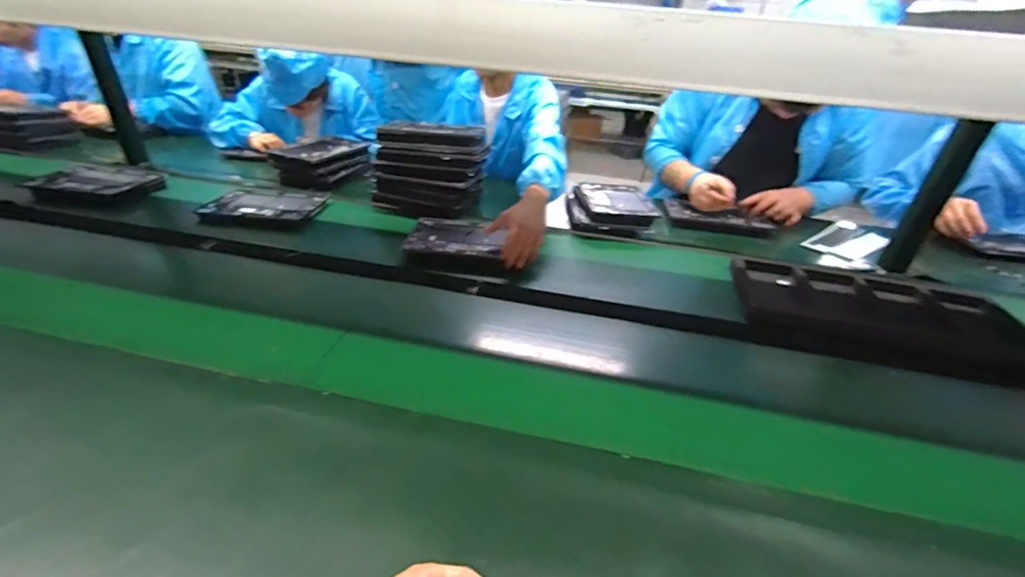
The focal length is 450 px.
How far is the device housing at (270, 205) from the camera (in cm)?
111.8
